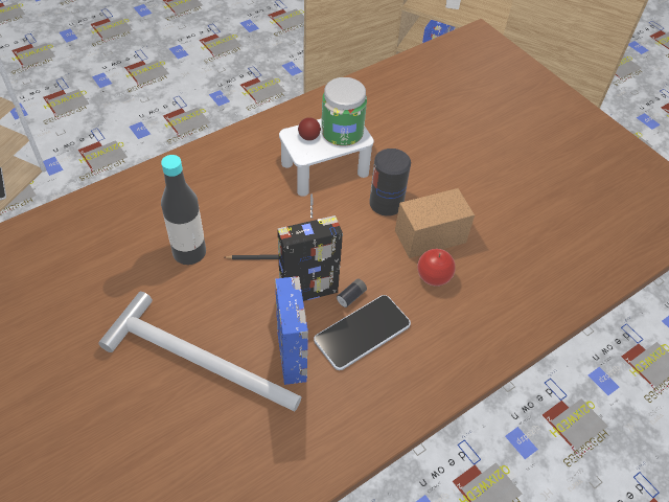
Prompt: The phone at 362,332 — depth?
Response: 1.178 meters

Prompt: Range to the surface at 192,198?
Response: 1.151 meters

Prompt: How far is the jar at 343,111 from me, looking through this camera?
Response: 1.257 meters

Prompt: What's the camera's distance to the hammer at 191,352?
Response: 1.123 meters

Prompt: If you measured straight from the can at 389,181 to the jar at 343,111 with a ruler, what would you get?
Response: 0.149 meters

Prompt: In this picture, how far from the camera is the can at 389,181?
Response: 1.262 meters

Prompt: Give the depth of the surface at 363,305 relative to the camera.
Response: 1.219 meters

